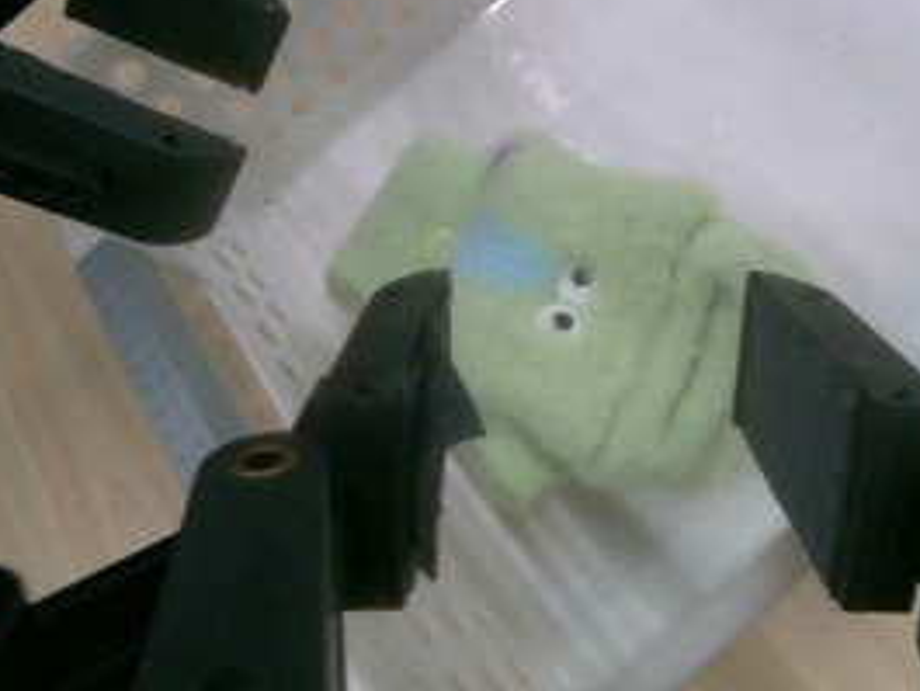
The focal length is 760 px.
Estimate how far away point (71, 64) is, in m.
0.197
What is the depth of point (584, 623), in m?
0.189
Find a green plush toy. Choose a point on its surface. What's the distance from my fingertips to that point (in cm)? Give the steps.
Where the fingertips would meet: pixel (586, 321), depth ≈ 11.2 cm
Green plush toy: pixel (595, 255), depth ≈ 17.2 cm
Forward = object depth − fingertip depth = 17.2 − 11.2 = 6.0 cm
Right of the fingertips ≈ 0.7 cm
Down from the fingertips ≈ -1.2 cm
Straight-line distance = √(forward² + right² + down²) = √(6.0² + 0.7² + (-1.2)²) = 6.2 cm
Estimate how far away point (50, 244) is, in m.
0.293
